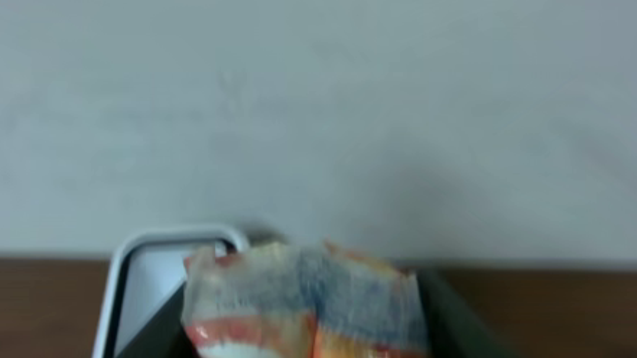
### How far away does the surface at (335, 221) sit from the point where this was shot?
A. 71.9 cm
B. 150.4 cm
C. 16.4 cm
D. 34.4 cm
D. 34.4 cm

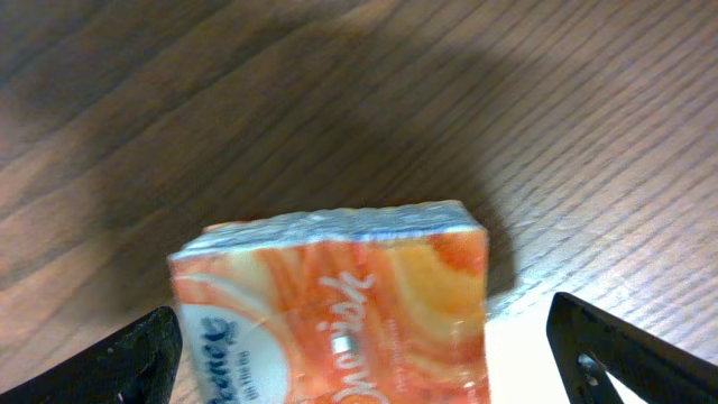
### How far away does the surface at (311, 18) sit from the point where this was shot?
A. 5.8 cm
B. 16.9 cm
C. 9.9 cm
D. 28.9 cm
C. 9.9 cm

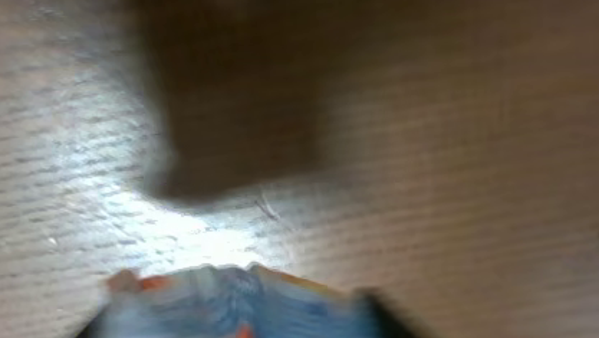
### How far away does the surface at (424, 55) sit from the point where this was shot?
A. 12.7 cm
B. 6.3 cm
A. 12.7 cm

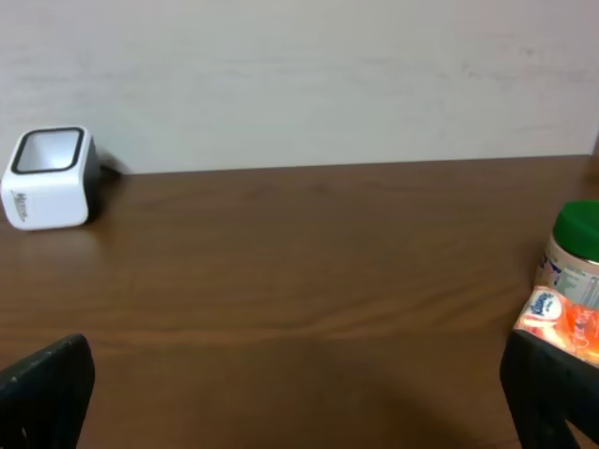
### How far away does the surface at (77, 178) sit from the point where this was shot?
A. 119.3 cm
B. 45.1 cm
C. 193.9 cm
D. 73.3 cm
B. 45.1 cm

